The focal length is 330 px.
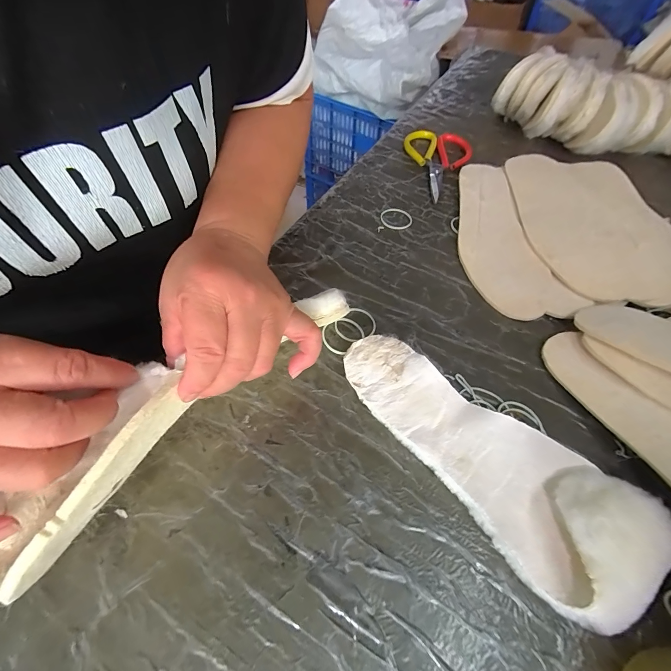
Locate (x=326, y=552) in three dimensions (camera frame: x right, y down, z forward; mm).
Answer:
(-6, 148, 222)

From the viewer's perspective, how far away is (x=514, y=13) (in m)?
1.816

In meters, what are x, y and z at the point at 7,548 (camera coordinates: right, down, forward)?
(-0.153, 0.100, 0.152)

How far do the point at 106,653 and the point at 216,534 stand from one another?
7.7cm

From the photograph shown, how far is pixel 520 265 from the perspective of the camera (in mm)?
377

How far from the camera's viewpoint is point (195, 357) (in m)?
0.183

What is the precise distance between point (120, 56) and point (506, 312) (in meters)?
0.366

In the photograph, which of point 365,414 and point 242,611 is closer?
point 242,611

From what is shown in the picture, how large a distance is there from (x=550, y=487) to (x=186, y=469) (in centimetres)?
26.8

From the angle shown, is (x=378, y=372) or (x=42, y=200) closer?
(x=42, y=200)

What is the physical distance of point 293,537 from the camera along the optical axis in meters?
0.225

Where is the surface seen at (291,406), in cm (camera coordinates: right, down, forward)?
(-3.8, 6.1, 28.0)

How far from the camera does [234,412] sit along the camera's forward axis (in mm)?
271

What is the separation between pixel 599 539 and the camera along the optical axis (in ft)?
0.626

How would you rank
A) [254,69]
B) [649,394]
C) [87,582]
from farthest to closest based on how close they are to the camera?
[649,394]
[254,69]
[87,582]

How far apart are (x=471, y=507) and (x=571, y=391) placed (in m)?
0.153

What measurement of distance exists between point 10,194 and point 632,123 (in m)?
0.706

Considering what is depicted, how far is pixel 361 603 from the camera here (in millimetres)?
207

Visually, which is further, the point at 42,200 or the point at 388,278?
the point at 388,278

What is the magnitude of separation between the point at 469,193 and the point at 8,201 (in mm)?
465

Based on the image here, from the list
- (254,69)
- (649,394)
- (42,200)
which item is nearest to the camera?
(42,200)

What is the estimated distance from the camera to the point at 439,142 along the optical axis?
0.532m

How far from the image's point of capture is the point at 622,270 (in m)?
0.356
